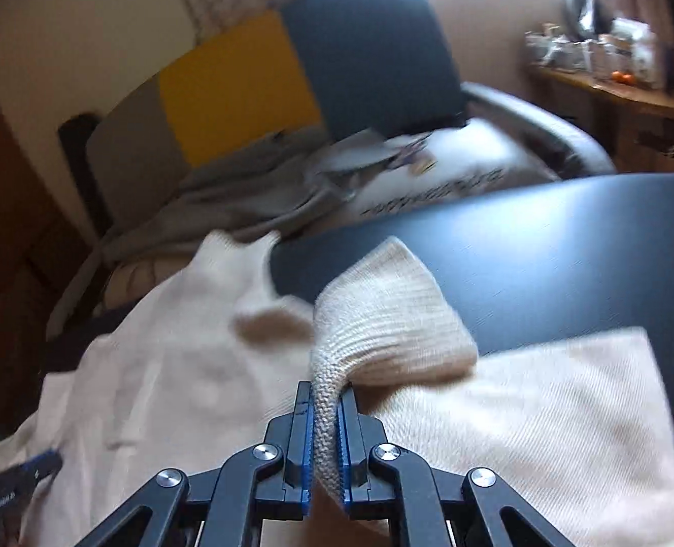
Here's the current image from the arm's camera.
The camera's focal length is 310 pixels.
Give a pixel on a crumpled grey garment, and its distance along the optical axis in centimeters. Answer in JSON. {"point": [231, 190], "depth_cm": 65}
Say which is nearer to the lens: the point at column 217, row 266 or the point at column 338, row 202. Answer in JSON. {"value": "point at column 217, row 266"}
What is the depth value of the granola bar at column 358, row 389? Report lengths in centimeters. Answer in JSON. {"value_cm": null}
